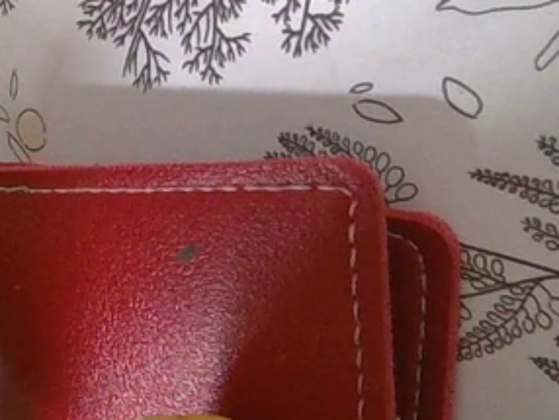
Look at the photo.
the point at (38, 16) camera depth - 120 millimeters
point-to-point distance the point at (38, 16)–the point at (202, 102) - 35 millimeters
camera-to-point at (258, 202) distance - 86 millimeters
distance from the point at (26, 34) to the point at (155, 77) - 28 millimeters
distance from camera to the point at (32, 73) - 123 millimeters
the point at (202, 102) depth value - 107 millimeters
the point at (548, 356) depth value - 91 millimeters
